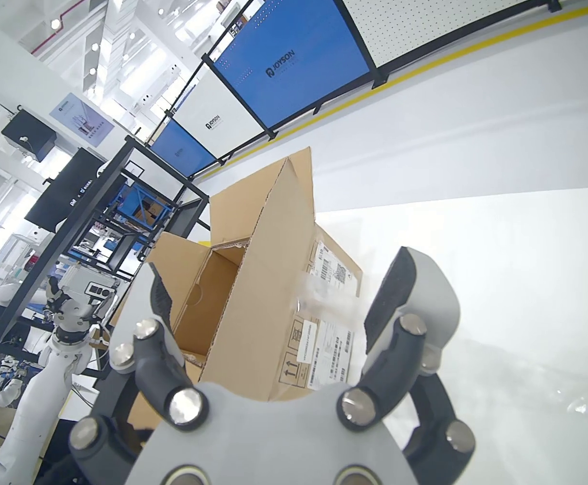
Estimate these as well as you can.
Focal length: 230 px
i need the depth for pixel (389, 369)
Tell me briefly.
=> Estimated at 66 mm.
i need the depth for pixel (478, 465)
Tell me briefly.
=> Estimated at 225 mm.
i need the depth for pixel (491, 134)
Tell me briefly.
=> Estimated at 1102 mm.
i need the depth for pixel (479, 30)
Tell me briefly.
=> Estimated at 1476 mm.
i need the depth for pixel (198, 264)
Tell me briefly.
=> Estimated at 497 mm.
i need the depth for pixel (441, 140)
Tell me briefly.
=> Estimated at 1275 mm.
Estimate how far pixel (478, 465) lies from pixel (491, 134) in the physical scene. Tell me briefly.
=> Around 1389 mm, point to point.
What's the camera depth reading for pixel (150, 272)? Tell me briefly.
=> 100 mm.
